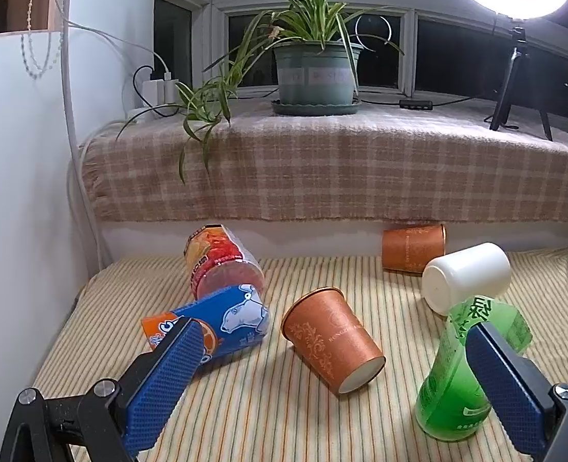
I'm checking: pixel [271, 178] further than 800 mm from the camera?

nope

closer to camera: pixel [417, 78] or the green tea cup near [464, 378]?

green tea cup near [464, 378]

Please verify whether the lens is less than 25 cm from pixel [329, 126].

nope

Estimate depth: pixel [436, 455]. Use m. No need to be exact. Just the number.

0.18

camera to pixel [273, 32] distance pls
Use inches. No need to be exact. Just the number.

15

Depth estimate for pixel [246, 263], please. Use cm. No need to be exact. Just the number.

33

